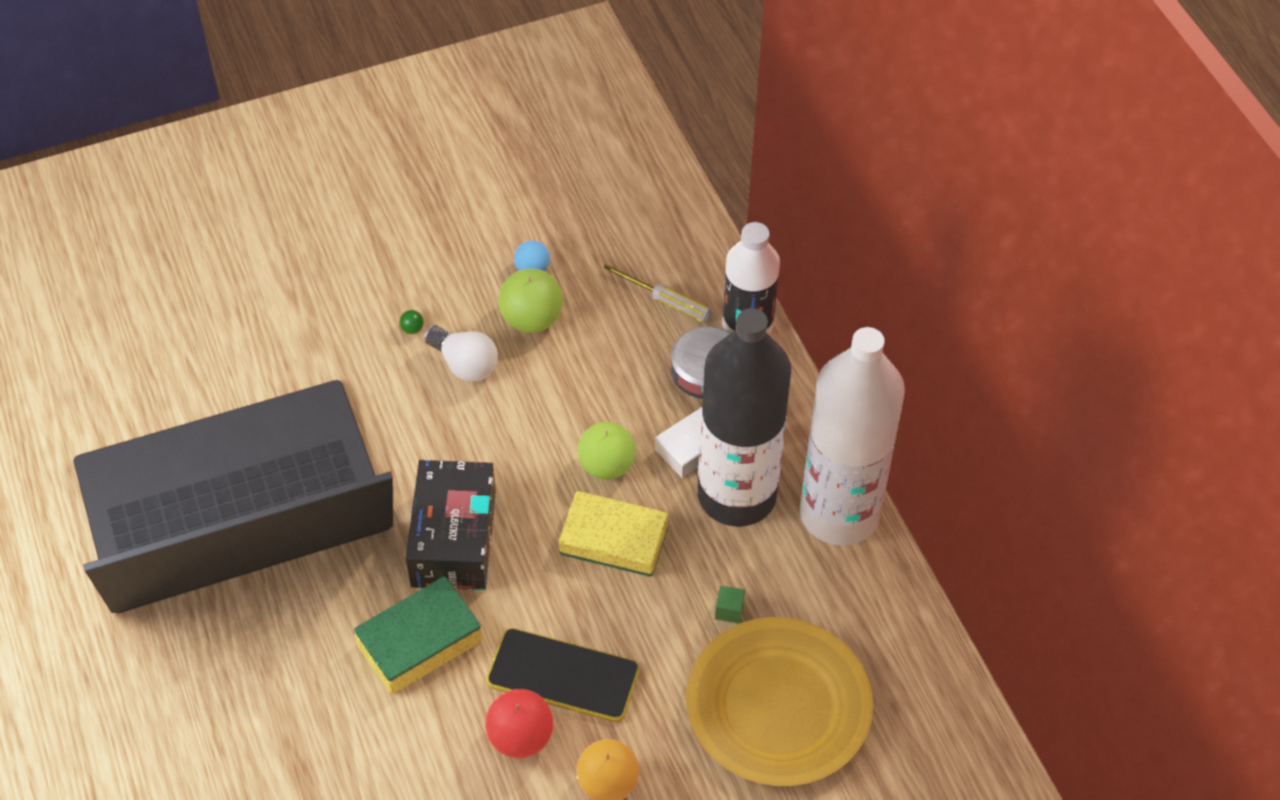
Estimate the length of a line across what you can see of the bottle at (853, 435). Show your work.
Physical span: about 8.6 cm
Opposite edges: (810, 428), (894, 443)
Span in the image = sqrt((894 - 810)^2 + (443 - 428)^2) = 85 px
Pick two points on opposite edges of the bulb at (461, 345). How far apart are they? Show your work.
Physical span: about 7.3 cm
Opposite edges: (446, 330), (489, 373)
Span in the image = sqrt((489 - 446)^2 + (373 - 330)^2) = 61 px
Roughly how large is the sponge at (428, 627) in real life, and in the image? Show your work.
Physical span: about 11.5 cm
Opposite edges: (370, 663), (466, 605)
Span in the image = sqrt((466 - 370)^2 + (663 - 605)^2) = 112 px
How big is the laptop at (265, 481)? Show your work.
Physical span: about 30.7 cm
Opposite edges: (92, 535), (366, 451)
Span in the image = sqrt((366 - 92)^2 + (535 - 451)^2) = 287 px
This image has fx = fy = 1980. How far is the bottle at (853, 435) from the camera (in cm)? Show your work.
Distance = focal length * physical span / span in the image = 1980 * 8.6 / 85 = 200.3 cm
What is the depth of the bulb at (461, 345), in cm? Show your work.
Distance = focal length * physical span / span in the image = 1980 * 7.3 / 61 = 237.0 cm
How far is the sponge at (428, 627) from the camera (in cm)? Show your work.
Distance = focal length * physical span / span in the image = 1980 * 11.5 / 112 = 203.3 cm
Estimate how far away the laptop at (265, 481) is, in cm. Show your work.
Distance = focal length * physical span / span in the image = 1980 * 30.7 / 287 = 211.8 cm
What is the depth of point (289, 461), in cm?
218.6
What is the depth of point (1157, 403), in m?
2.04
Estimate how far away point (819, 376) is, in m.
1.98
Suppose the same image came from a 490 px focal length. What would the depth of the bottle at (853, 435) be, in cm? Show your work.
Distance = focal length * physical span / span in the image = 490 * 8.6 / 85 = 49.6 cm
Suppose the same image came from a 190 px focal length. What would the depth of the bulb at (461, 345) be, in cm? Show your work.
Distance = focal length * physical span / span in the image = 190 * 7.3 / 61 = 22.7 cm
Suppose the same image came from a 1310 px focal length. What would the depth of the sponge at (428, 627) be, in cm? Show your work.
Distance = focal length * physical span / span in the image = 1310 * 11.5 / 112 = 134.5 cm
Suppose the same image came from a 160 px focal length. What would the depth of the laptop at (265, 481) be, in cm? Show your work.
Distance = focal length * physical span / span in the image = 160 * 30.7 / 287 = 17.1 cm
